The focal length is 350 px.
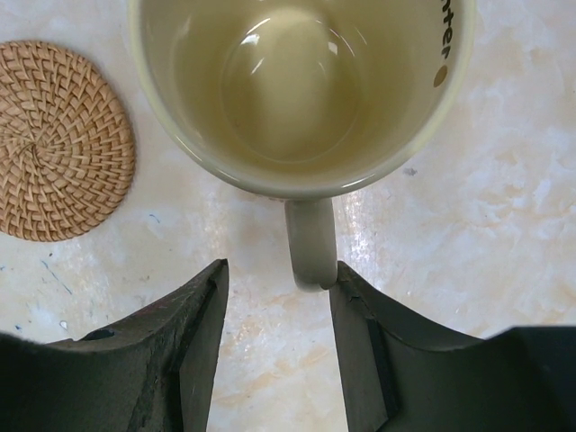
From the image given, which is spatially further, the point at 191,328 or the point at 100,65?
the point at 100,65

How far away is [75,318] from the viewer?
0.197 meters

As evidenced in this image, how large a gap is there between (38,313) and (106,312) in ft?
0.127

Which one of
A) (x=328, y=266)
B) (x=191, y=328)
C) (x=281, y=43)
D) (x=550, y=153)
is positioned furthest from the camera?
(x=550, y=153)

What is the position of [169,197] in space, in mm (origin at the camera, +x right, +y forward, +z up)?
(-63, 187, 11)

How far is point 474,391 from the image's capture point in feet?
0.149

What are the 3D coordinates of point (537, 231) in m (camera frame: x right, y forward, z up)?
(0.139, 0.194, -0.007)

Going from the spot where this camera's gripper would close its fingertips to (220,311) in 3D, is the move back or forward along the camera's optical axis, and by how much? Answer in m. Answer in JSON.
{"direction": "back", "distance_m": 0.018}

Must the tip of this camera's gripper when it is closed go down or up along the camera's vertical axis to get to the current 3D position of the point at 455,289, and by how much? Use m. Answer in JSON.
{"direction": "down", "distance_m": 0.020}

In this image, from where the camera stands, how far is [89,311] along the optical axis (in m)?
0.197

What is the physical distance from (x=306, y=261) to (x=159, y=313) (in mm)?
55

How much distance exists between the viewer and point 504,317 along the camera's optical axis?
202 mm

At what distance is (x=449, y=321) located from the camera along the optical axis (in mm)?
202

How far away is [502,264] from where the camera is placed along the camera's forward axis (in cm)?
19.7

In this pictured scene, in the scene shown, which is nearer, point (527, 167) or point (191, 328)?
point (191, 328)

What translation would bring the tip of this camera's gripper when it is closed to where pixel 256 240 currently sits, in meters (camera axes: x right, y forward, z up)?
(-0.014, 0.043, 0.008)

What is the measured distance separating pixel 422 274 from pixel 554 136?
0.101 m

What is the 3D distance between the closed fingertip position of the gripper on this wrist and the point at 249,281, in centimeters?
5.2

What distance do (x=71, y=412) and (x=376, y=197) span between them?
0.546 ft

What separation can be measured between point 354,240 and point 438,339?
12.5 centimetres

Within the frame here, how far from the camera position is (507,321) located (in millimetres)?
203

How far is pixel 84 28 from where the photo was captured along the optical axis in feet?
0.562

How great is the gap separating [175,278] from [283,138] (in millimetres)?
97

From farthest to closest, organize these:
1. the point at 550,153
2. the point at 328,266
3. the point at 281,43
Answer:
the point at 550,153
the point at 281,43
the point at 328,266

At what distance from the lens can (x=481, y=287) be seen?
0.199 metres

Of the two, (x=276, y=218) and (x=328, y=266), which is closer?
(x=328, y=266)

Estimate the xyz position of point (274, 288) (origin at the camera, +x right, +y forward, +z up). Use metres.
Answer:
(-0.008, 0.196, -0.039)
